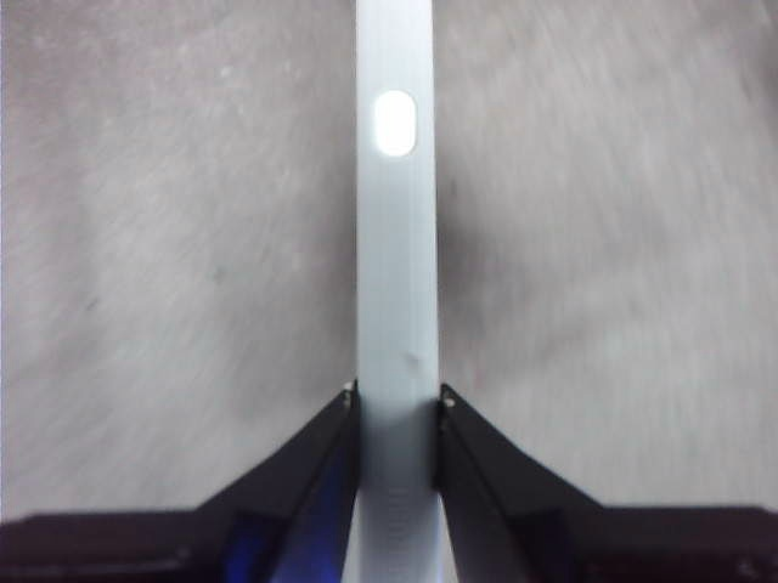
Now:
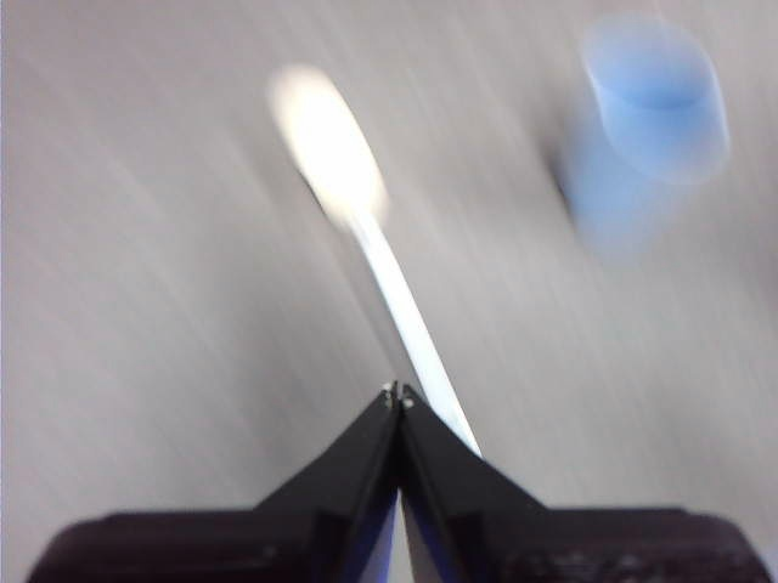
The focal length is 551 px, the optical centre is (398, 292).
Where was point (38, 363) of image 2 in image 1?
[101, 180]
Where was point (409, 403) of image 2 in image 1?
on the gripper
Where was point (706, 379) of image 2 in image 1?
out of view
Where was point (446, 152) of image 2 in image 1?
out of view
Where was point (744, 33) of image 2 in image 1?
out of view
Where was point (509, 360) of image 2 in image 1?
[630, 259]
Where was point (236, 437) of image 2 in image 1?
[301, 295]
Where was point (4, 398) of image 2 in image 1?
[64, 213]
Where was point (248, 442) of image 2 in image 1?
[313, 302]
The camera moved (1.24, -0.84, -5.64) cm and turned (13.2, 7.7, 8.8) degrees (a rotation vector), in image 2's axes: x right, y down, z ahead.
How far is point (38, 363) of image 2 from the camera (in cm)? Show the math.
In image 1: (101, 180)
Lens distortion: small
Corrected for the turn = (101, 180) rotated by (-13.2, -7.7, -8.8) degrees = (-4, 360)
Disparity in x = -4 - 38 = -42 px
Pixels from centre = -4 - 398 = -402 px
Depth = (focal length * move right - pixels from centre * move ahead) / disparity = (551 * 1.24 - (-402) * (-5.64)) / (-42) = (683.24 - 2267.28) / (-42) = -1584.04 / (-42) = 37.7 cm
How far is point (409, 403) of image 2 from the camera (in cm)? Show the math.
In image 1: it moves with the camera, so can't triangulate
Depth: about 11.8 cm
